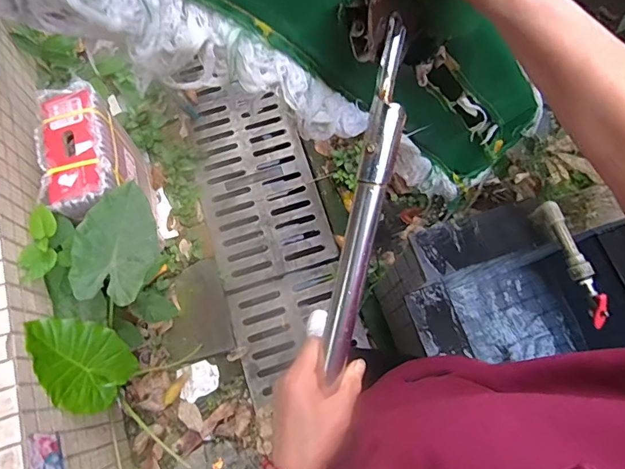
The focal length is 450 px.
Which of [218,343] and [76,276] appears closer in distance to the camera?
[76,276]

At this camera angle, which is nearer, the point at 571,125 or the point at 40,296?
the point at 571,125

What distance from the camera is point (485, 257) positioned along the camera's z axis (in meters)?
0.973

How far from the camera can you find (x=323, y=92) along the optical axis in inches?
17.61

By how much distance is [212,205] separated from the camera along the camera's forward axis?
4.817 feet

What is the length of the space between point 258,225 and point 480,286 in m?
0.693

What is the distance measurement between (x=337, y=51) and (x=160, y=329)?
1.103 metres

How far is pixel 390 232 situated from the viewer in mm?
1434

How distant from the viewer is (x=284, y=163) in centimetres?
149.1

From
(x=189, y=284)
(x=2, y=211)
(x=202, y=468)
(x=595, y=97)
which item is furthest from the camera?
(x=189, y=284)

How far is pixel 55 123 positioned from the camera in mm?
1086

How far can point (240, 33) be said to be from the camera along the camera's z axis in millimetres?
347

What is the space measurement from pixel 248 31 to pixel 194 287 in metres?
1.119

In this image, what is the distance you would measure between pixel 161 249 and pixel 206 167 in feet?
1.024

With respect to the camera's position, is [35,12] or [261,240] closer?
[35,12]

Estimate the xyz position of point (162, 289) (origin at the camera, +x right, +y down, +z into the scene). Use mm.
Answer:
(-447, 163, 1339)

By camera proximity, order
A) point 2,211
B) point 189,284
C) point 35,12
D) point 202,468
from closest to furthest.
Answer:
1. point 35,12
2. point 2,211
3. point 202,468
4. point 189,284

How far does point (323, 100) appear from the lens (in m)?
0.453

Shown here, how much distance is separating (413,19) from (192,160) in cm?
122.1

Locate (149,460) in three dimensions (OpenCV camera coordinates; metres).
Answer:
(-0.443, 0.611, 1.218)

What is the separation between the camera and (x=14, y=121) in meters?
1.091

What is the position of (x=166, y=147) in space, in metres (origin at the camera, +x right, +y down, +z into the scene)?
(-0.498, -0.296, 1.526)

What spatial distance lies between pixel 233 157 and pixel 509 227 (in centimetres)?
90.0
